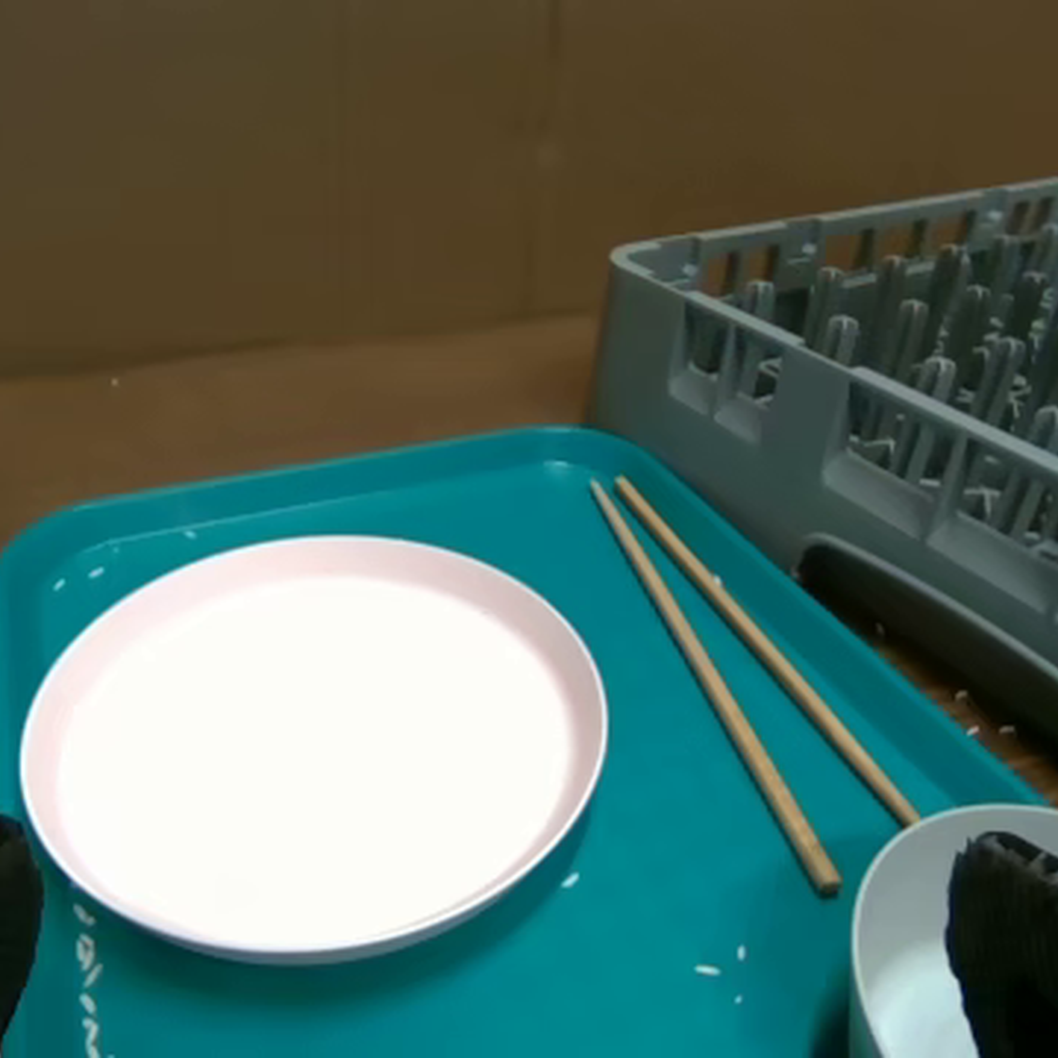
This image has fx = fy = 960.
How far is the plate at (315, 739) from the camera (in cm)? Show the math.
True size ≈ 17.7 cm
Opposite edges: (22, 750), (603, 750)
Size in the image = 603 − 22 = 581 px
Distance from the camera = focal length × true size ÷ size in the image = 960 × 17.7 ÷ 581 = 29.2 cm
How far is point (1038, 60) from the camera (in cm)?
72.2
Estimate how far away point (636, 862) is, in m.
0.291
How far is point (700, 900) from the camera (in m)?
0.281
